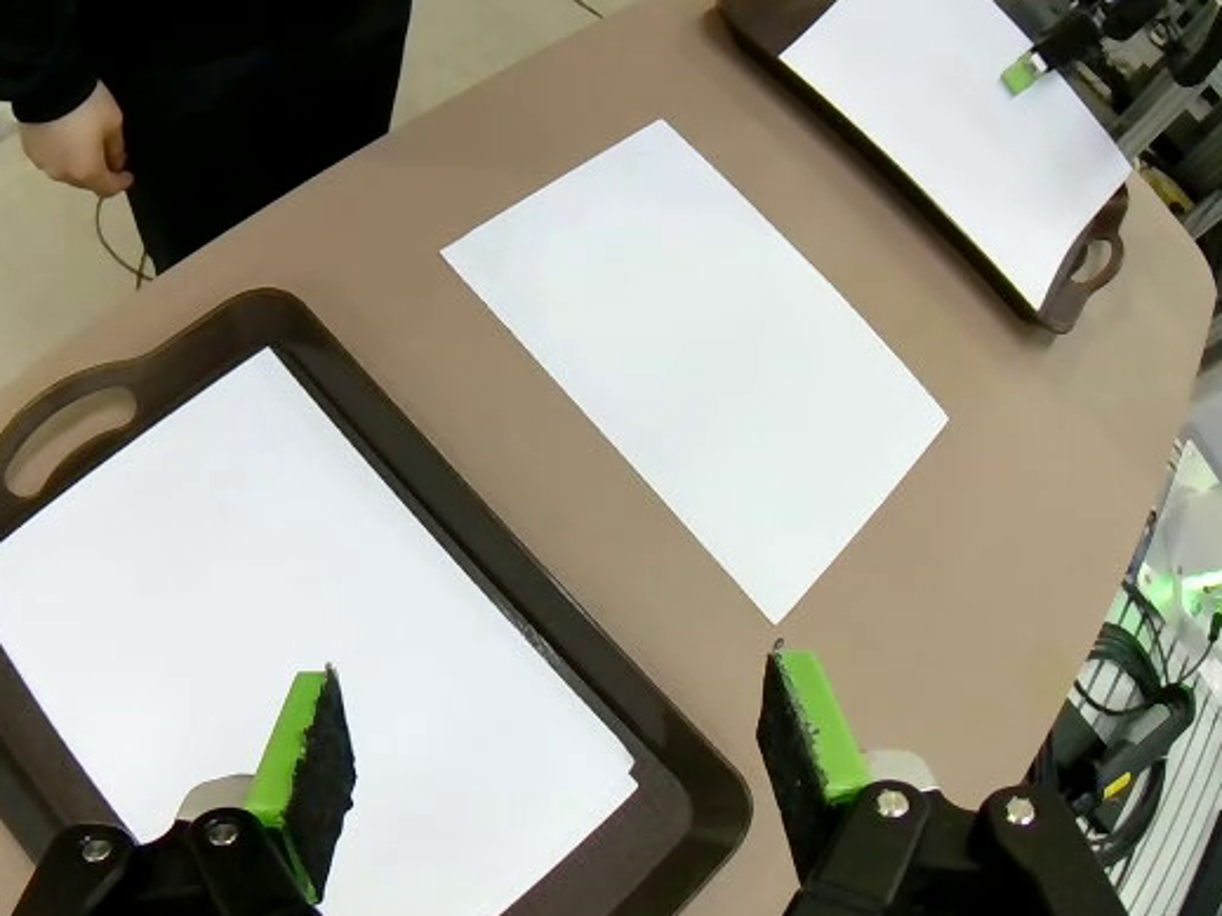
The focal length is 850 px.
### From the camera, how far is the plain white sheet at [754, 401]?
Close to 0.513 meters.

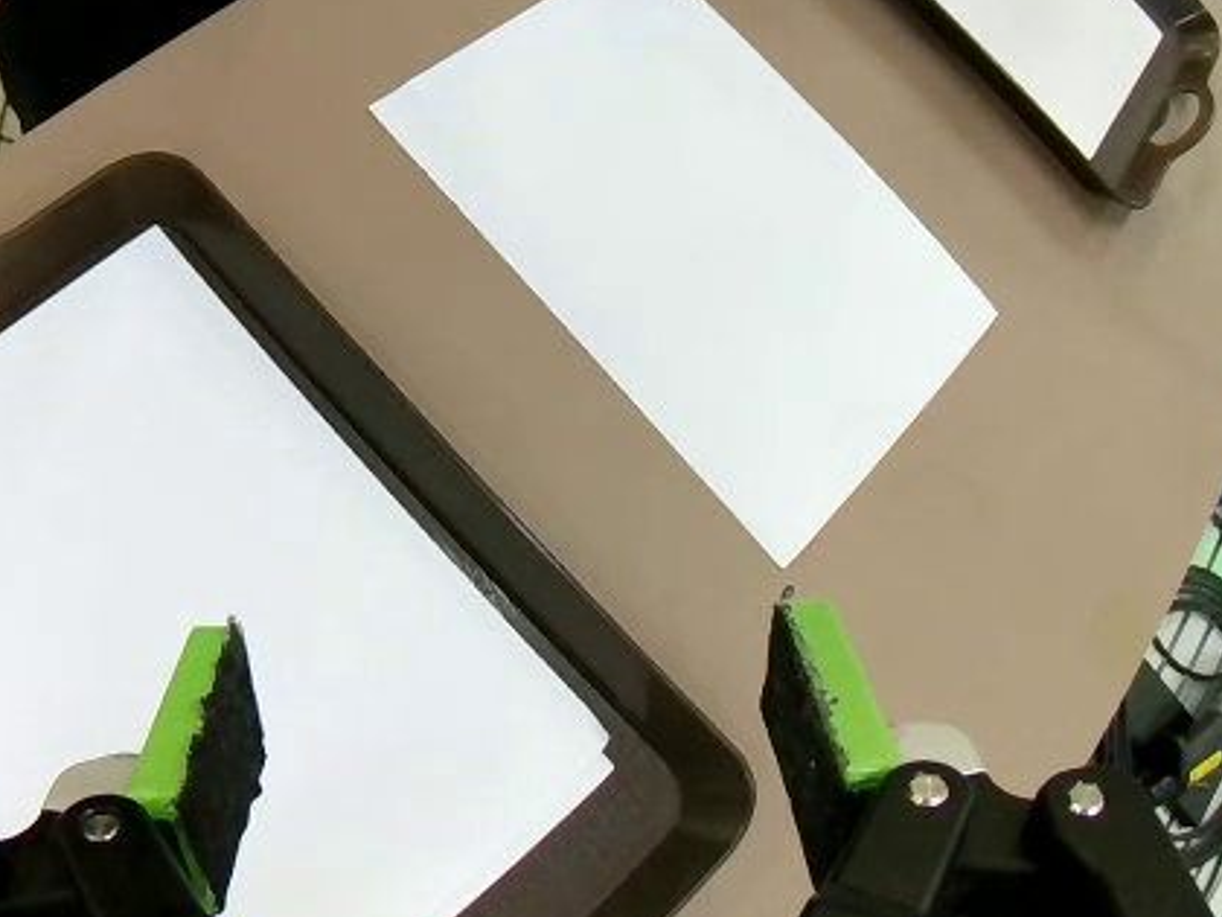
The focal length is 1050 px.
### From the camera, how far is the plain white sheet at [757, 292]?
Close to 0.513 meters.

